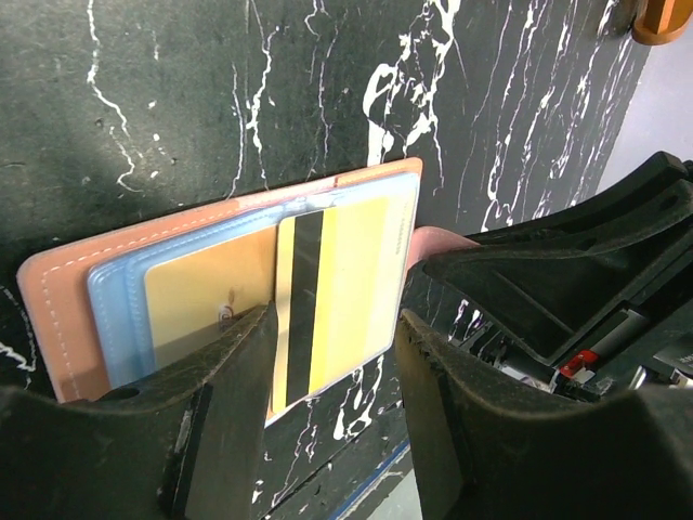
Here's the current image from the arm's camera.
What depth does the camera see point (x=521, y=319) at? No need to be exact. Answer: Around 218 millimeters
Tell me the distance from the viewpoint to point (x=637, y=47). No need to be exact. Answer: Around 447 millimeters
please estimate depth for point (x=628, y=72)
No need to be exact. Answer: Around 465 millimeters
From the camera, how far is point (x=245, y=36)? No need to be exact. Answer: Around 111 millimeters
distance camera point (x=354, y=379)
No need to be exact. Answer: Around 238 millimeters
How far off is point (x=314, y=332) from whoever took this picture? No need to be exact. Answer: Around 173 millimeters
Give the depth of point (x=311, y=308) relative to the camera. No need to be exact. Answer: Around 166 millimeters
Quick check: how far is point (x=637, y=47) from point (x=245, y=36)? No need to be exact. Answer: Around 509 millimeters
